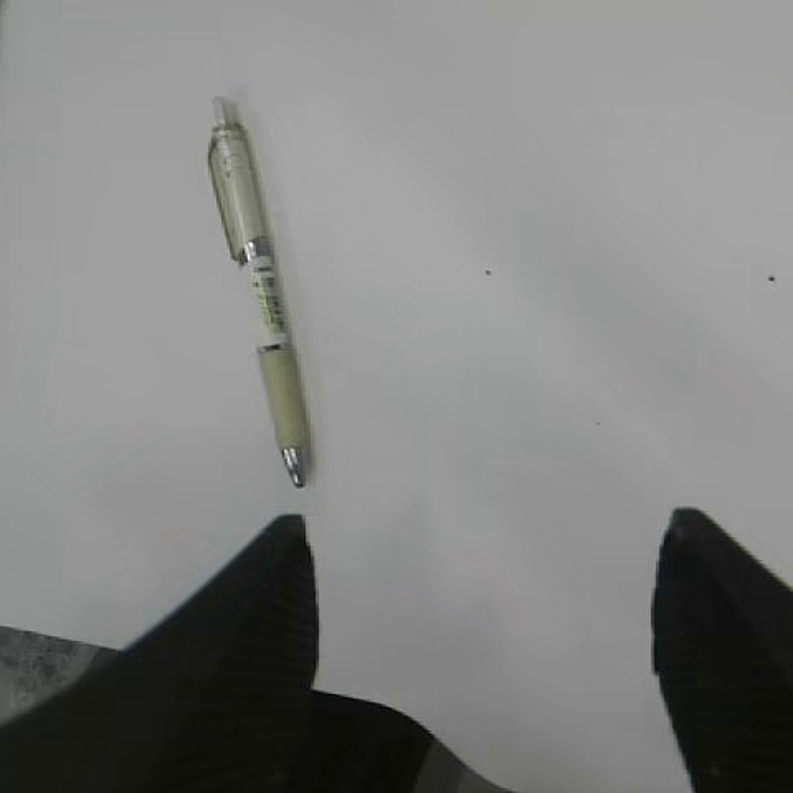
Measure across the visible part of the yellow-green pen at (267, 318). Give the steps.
True size ≈ 15.1 cm
Edges: (216, 100), (306, 483)
Size in pixels = √((306 - 216)² + (483 - 100)²) = 393 px
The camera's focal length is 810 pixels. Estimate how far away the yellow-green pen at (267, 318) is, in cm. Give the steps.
Depth = focal length · true size / size in pixels = 810 · 15.1 / 393 = 31.1 cm
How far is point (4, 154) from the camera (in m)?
0.327
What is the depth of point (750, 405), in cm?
29.7
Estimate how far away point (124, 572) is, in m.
0.335
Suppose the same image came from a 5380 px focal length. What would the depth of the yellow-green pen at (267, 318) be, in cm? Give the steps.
Depth = focal length · true size / size in pixels = 5380 · 15.1 / 393 = 206.7 cm
